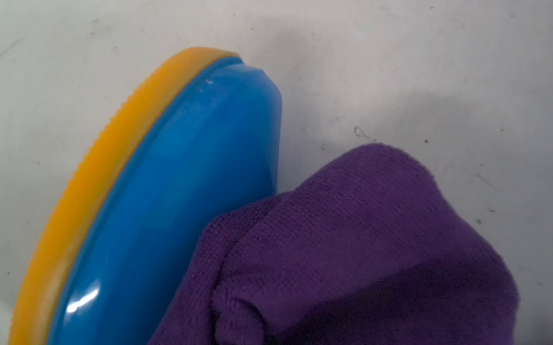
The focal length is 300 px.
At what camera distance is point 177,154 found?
0.084m

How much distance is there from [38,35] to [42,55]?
0.66 inches

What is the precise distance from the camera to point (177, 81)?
0.087 metres

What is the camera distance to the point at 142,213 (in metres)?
0.081

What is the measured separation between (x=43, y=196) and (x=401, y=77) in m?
0.218

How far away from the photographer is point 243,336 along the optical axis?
0.264 feet

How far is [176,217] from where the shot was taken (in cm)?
8.7

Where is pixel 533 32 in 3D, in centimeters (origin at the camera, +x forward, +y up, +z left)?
(12.9, 5.0, -9.9)

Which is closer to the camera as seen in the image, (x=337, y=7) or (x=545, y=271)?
(x=545, y=271)

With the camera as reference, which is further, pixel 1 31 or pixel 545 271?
pixel 1 31

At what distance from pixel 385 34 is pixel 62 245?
0.145m

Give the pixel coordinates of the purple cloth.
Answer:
[368,267]

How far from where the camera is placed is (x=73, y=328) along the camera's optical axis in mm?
76

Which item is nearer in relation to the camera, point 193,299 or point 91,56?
point 193,299

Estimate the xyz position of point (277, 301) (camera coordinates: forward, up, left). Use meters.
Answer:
(0.086, -0.034, 0.000)

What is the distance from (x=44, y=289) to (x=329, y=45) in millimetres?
141

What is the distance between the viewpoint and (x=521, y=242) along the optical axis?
0.121 meters

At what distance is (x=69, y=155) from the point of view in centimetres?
18.4
